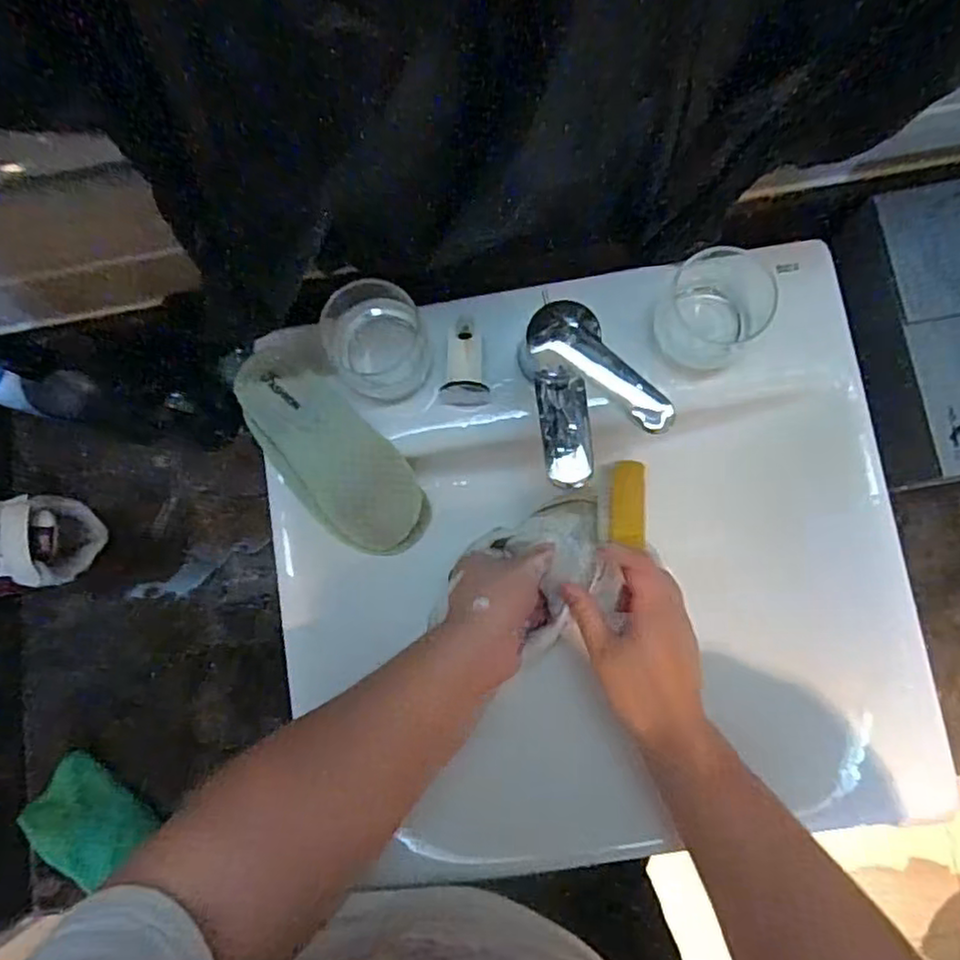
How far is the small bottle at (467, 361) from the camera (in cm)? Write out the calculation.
Edges: (464, 316), (464, 408)
True size: about 7.1 cm
Size in pixels = 408 - 316 = 92 px
Focal length: about 660 px
Depth = focal length * true size / size in pixels = 660 * 7.1 / 92 = 50.9 cm
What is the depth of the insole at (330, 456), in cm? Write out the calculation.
Edges: (244, 362), (414, 543)
True size: about 19.6 cm
Size in pixels = sqrt((414 - 244)^2 + (543 - 362)^2) = 248 px
Depth = focal length * true size / size in pixels = 660 * 19.6 / 248 = 52.2 cm
